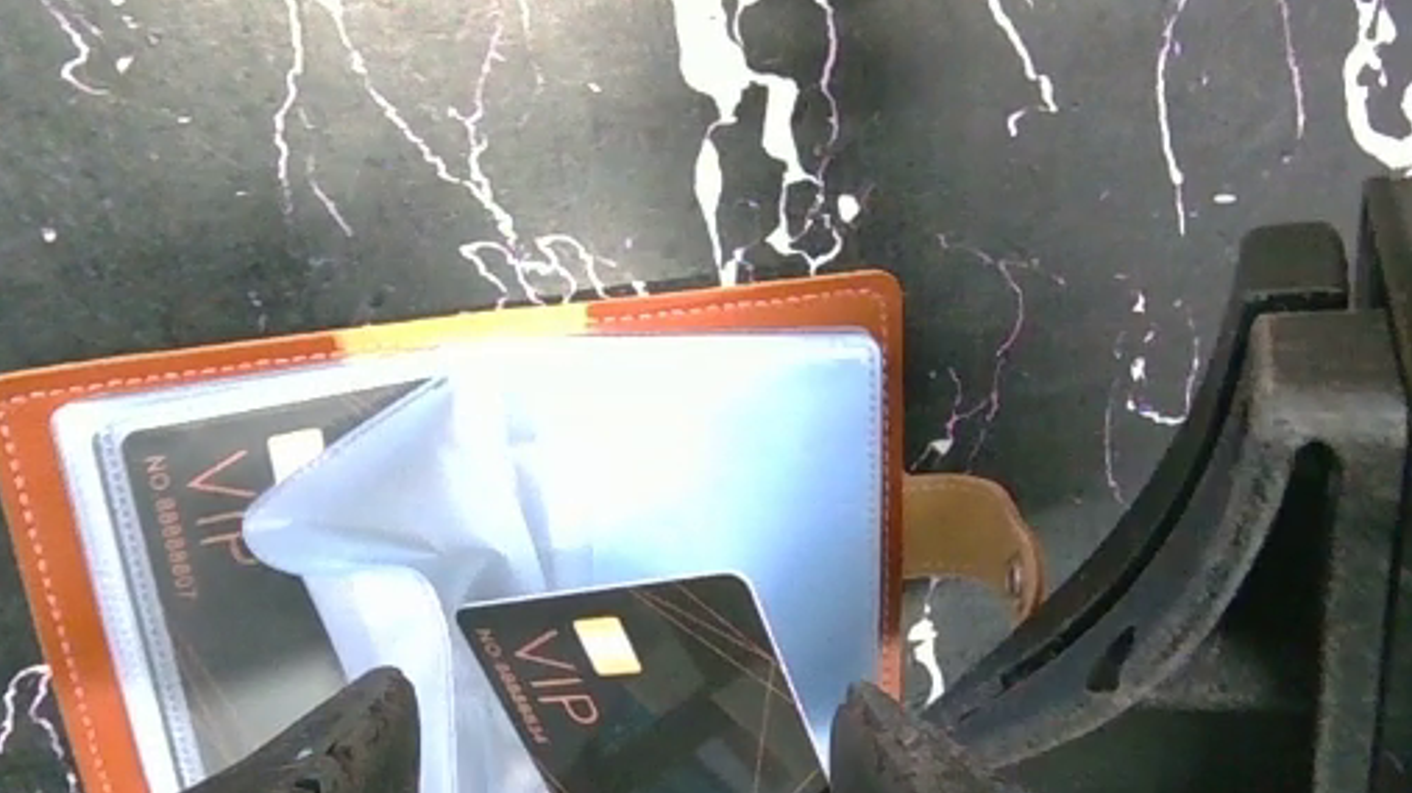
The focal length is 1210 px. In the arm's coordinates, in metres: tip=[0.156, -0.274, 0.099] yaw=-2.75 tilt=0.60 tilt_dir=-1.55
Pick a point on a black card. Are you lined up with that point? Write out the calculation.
Black card: pixel (630, 671)
Where the gripper would land if lowered vertically: (553, 582)
Error right in the image ≈ 0.011 m
Error up in the image ≈ -0.013 m
Image right, in the arm's axes = (cos(yaw), sin(yaw)) = (cos(-2.75), sin(-2.75)) = (-0.924, -0.382)
Image up, in the arm's axes = (-sin(yaw), cos(yaw)) = (0.382, -0.924)
Move = error right * image right + error up * image up = 0.011 * (-0.924, -0.382) + (-0.013) * (0.382, -0.924) = (-0.015, 0.008) m
Goal = tip + move = (0.156, -0.274) + (-0.015, 0.008) = (0.141, -0.266) m
Distance to move = sqrt((-0.015)^2 + 0.008^2) = 0.017 m
Lined up (within 0.02 m)? 0.017 < 0.02, so yes
